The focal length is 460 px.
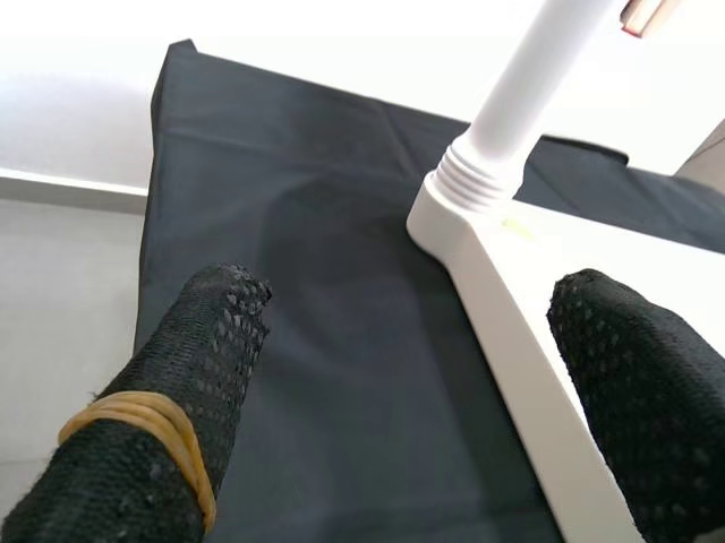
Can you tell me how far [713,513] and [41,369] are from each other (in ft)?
3.188

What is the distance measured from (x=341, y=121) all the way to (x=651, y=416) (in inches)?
14.31

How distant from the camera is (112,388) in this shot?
0.060 metres

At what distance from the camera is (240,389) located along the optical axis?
7.9 centimetres

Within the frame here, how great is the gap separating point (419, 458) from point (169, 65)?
33.3cm

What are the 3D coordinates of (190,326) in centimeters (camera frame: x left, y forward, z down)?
(2.7, 7.1, 1.0)

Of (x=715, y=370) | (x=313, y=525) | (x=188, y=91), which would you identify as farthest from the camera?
(x=188, y=91)

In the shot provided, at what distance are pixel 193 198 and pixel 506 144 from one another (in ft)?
0.558

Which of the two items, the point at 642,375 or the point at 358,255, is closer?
the point at 642,375

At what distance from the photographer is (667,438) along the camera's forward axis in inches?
2.56

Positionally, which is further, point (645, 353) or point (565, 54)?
point (565, 54)

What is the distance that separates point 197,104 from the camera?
0.322m

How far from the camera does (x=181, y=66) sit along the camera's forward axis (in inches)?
14.15

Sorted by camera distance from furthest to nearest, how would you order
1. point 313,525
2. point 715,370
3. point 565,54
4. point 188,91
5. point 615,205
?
point 615,205, point 188,91, point 565,54, point 313,525, point 715,370

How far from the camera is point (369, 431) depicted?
0.571ft

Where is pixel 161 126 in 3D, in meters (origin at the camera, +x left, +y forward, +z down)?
(0.126, 0.283, -0.084)

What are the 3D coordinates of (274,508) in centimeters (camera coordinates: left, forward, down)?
(2.8, 14.2, 7.8)

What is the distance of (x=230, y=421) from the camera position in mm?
72

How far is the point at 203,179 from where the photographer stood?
0.259 m

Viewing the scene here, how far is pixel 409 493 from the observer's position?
16.1 cm

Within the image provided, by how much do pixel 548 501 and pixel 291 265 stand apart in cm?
15.3

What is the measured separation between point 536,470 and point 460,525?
47mm

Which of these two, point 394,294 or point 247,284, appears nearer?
point 247,284
